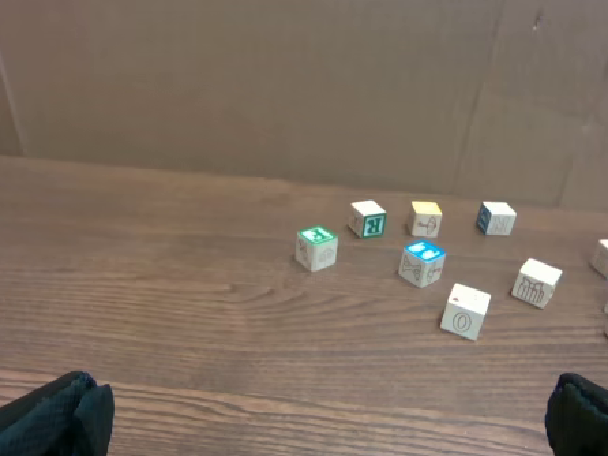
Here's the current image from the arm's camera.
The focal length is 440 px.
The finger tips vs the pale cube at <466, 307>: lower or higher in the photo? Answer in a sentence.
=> In the photo, the finger tips appear lower than the pale cube at <466, 307>.
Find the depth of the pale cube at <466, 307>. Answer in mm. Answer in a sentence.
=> The depth is 353 millimeters.
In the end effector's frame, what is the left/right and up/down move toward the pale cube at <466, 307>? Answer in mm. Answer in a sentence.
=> It's 123 millimeters right and 130 millimeters down in the gripper's frame.
